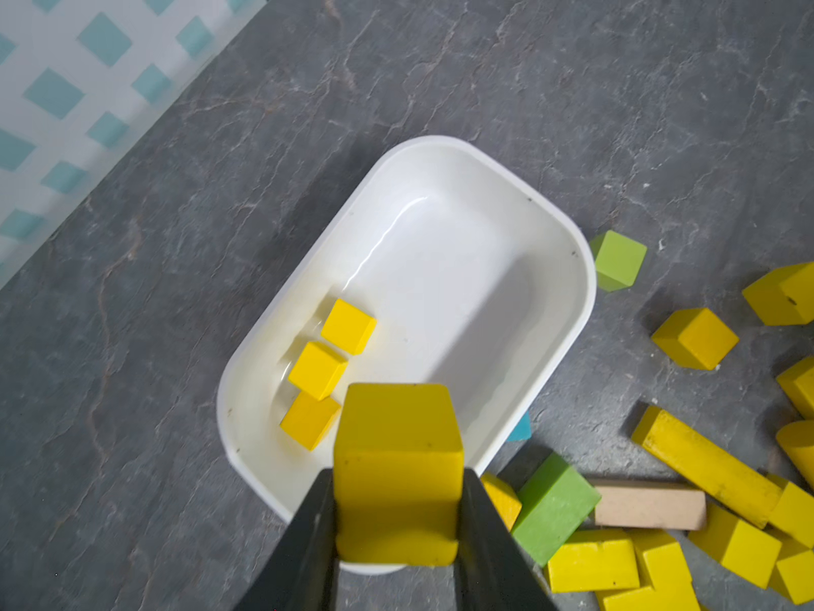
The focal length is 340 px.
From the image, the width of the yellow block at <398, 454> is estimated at 29 mm.
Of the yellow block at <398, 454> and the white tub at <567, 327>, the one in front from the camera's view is the yellow block.
